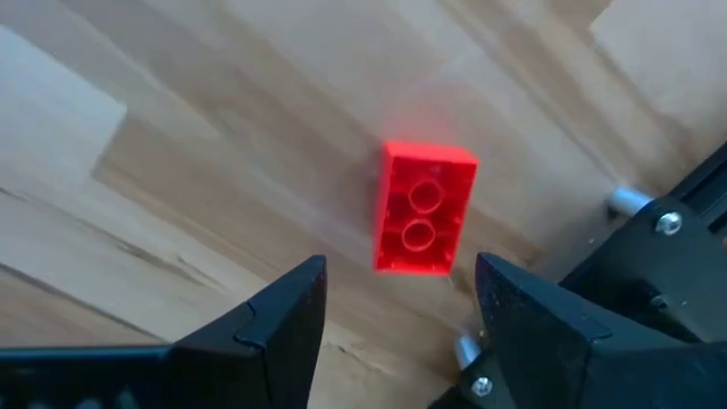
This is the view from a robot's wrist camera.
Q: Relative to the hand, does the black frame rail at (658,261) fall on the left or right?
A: Right, that's it.
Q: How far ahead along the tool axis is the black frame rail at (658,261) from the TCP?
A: Still 41 mm.
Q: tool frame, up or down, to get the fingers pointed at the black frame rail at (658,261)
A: It's down in the gripper's frame.
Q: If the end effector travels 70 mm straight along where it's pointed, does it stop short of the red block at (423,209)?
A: No.
